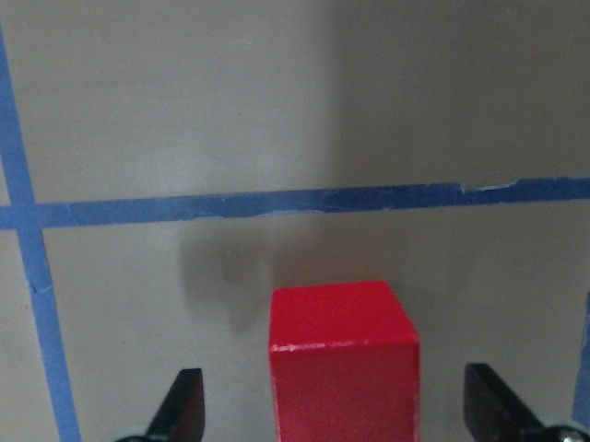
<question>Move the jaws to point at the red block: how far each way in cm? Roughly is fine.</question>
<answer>Go 0 cm to the right and 2 cm up.</answer>
